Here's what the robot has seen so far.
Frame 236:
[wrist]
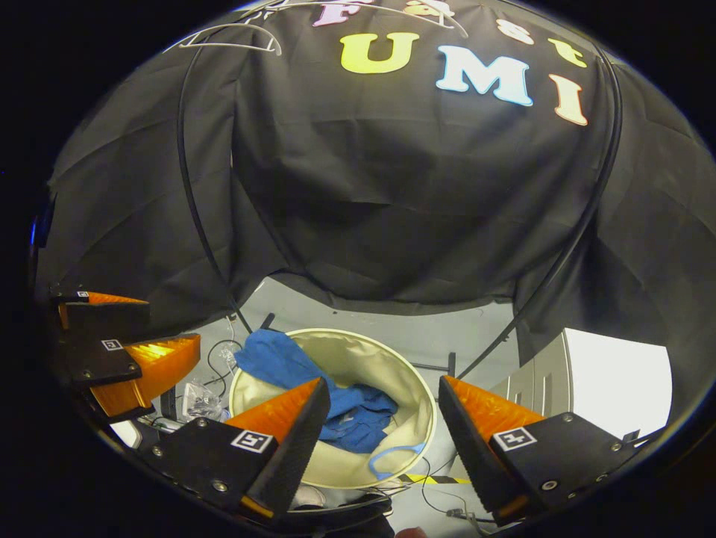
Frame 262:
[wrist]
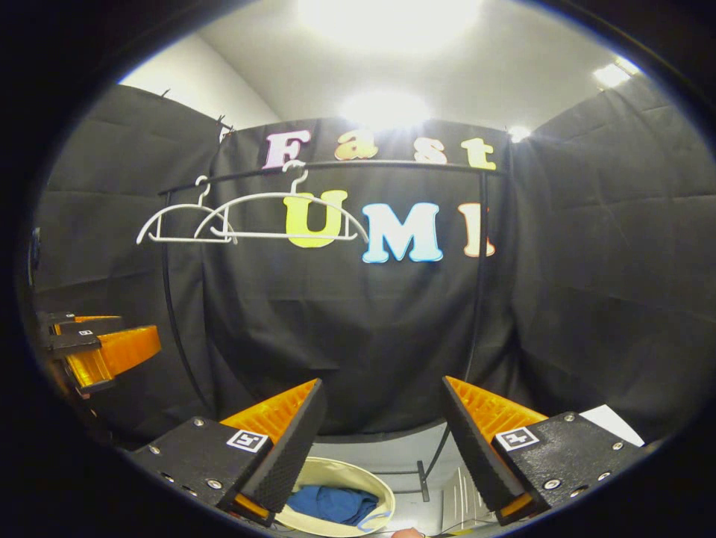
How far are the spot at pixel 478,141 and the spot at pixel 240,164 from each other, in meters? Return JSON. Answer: {"answer_m": 1.346}
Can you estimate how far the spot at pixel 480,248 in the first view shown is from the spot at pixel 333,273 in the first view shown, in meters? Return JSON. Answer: {"answer_m": 0.623}
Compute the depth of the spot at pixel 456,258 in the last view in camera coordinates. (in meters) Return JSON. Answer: {"answer_m": 1.000}
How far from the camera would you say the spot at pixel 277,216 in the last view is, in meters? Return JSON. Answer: {"answer_m": 1.082}
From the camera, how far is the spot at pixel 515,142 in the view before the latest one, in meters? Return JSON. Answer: {"answer_m": 0.565}
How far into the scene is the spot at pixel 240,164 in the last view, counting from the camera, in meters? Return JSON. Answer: {"answer_m": 1.124}
